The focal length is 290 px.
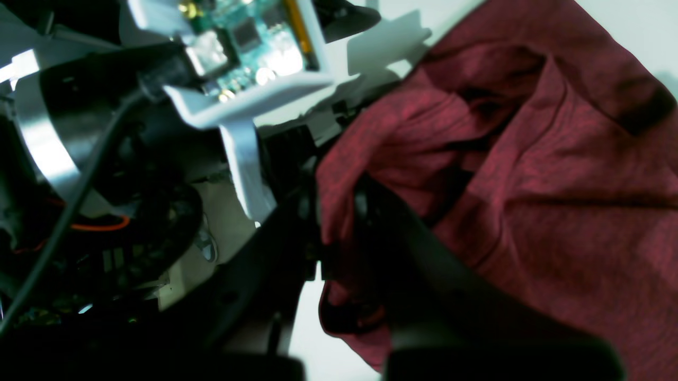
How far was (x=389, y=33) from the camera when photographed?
0.218 meters

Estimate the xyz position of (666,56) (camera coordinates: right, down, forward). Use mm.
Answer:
(151, -62, 130)

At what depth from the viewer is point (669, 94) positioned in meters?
0.122

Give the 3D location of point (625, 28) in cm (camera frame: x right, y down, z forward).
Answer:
(14.0, -8.0, 13.9)

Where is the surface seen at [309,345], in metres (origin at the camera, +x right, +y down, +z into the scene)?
(-0.026, 0.129, 0.243)

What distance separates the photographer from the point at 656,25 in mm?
133

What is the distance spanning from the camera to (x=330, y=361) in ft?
0.754

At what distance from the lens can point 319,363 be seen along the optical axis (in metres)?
0.236

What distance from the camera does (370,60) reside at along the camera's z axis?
0.225 m

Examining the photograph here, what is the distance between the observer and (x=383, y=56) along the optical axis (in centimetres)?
21.8

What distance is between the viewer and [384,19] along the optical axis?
221mm

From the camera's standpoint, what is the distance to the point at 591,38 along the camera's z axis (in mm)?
134
